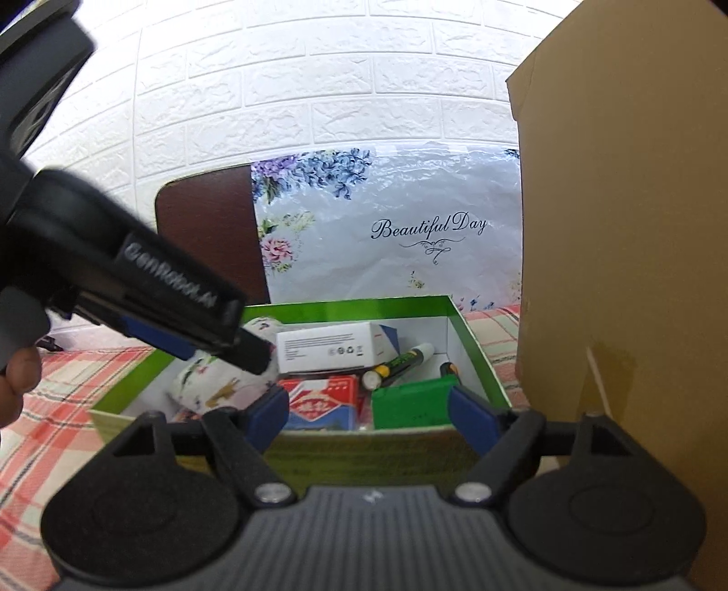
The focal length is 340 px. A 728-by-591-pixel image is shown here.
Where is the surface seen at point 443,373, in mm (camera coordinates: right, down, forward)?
(64, 55, 303)

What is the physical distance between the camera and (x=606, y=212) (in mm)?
129

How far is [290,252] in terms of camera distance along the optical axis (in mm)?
451

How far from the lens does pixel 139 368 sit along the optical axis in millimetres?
233

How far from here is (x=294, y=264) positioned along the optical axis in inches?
17.95

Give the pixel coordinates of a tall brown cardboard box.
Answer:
(627, 227)

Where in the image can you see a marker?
[401,361]

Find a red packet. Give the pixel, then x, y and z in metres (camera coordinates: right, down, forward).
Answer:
(323, 400), at (-0.034, 0.059, 0.225)

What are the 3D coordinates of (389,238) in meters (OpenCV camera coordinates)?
(0.022, -0.104, 0.462)

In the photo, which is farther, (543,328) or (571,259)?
(543,328)

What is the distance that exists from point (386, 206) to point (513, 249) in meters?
0.21

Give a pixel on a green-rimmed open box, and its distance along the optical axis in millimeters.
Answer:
(473, 347), 247 millimeters

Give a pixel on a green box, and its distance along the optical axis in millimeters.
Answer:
(409, 404), 205 millimeters

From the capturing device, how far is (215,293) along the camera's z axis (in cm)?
9.8

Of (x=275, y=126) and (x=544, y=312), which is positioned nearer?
(x=544, y=312)

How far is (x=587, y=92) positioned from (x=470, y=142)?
0.38 meters

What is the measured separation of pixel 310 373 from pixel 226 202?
0.31 m

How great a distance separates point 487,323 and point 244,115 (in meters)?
0.45

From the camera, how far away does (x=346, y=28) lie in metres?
0.38

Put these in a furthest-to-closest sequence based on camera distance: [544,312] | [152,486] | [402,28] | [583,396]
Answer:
[402,28]
[544,312]
[583,396]
[152,486]

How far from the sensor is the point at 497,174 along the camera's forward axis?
0.45 m

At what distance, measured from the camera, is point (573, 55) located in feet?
0.37

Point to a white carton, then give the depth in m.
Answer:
[328, 350], 0.241 m
